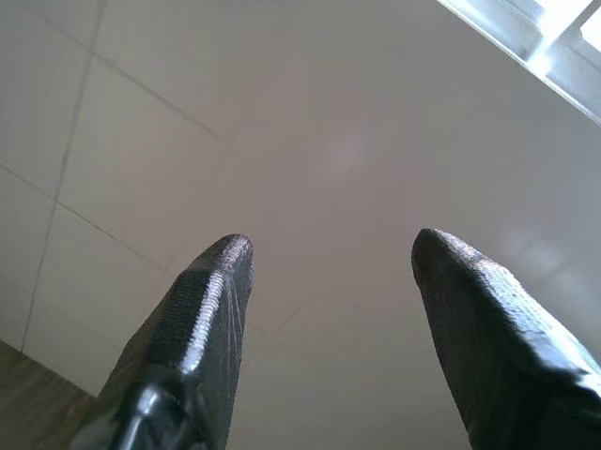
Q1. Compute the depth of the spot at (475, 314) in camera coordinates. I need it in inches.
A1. 3

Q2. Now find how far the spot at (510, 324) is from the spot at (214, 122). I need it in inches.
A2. 17

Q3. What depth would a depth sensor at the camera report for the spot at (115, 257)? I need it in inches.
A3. 24

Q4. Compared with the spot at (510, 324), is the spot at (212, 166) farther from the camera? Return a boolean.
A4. true

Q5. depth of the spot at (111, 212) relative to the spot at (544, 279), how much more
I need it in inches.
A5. 5

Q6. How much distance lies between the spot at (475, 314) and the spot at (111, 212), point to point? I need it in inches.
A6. 23

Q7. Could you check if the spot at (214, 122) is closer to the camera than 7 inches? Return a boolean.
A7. false

